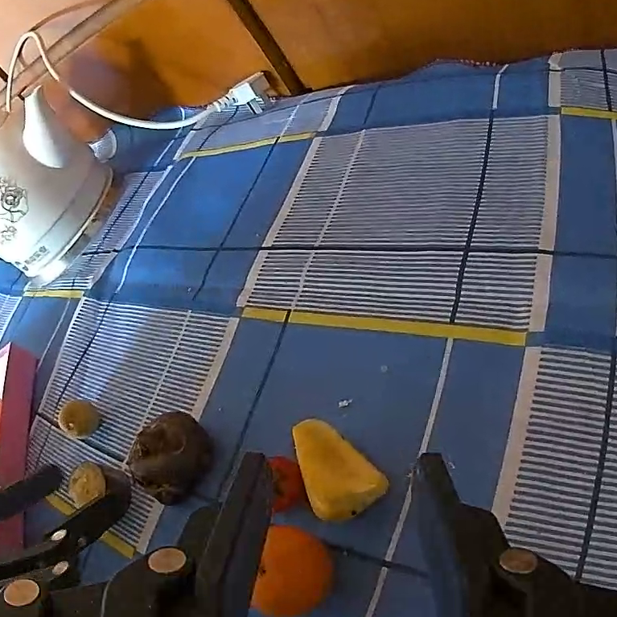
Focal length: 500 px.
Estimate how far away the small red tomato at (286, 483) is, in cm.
21.6
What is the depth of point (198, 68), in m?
0.426
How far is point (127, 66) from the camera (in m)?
0.440
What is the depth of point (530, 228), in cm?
23.6
